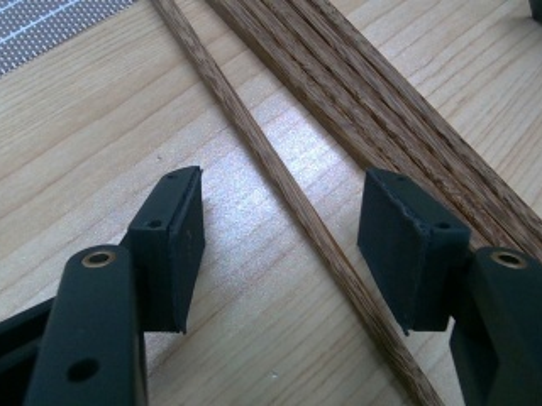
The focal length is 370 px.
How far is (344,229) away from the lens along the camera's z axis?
0.112m

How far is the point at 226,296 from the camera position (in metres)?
0.103

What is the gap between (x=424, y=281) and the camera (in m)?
0.073

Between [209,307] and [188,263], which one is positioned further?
[209,307]

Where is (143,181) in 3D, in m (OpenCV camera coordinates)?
(-0.040, -0.007, 0.113)

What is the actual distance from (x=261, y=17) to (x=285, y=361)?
4.50 inches

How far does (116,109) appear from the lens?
4.74 inches

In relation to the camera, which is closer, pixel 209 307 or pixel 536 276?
pixel 536 276

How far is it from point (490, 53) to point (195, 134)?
0.112 metres

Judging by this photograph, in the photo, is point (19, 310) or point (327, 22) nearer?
point (19, 310)

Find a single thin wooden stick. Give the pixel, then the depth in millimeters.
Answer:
(298, 210), 113 millimeters

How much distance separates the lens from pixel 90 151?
115 millimetres

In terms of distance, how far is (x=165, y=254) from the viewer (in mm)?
71

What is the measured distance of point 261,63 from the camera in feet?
0.426

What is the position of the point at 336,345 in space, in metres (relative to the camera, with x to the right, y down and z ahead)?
(0.018, 0.039, 0.101)

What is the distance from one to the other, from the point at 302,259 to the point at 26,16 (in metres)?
0.132

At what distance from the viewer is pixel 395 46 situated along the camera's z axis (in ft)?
0.447

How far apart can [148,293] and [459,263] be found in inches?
2.43
